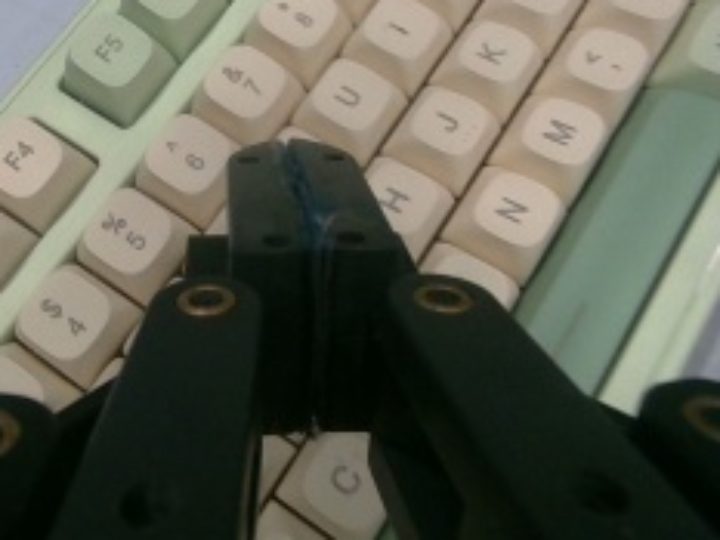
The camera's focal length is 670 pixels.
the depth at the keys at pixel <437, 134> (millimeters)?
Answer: Its depth is about 132mm.
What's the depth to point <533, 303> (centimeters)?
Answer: The depth is 12.6cm.
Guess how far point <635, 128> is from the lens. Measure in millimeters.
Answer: 138mm from the camera.
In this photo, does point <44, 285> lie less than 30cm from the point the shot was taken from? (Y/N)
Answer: Y.
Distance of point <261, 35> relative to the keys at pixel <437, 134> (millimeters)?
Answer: About 41mm, straight-line.
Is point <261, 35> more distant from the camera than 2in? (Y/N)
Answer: Y.
